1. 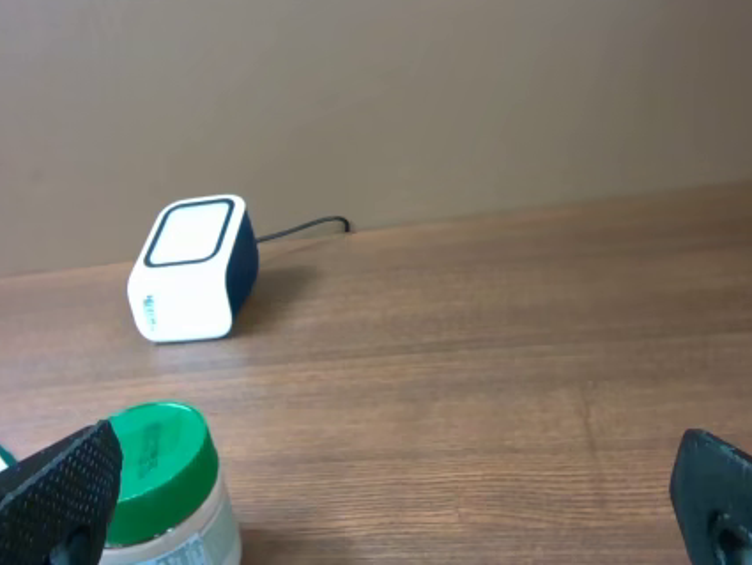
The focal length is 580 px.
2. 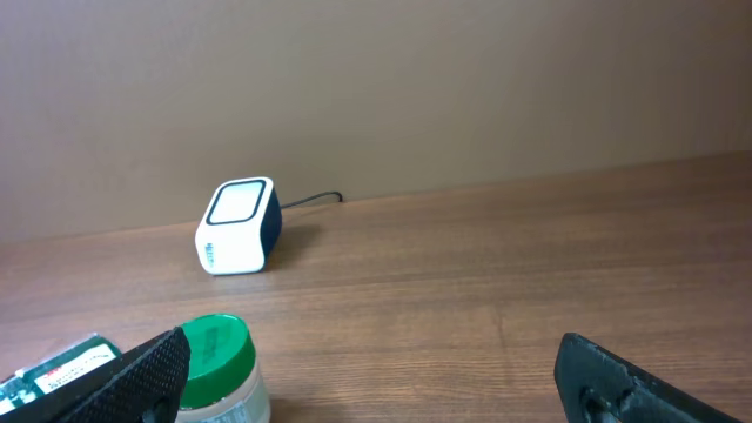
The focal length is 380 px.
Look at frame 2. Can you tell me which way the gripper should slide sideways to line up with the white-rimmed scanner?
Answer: left
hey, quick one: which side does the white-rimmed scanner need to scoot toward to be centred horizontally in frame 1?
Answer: right
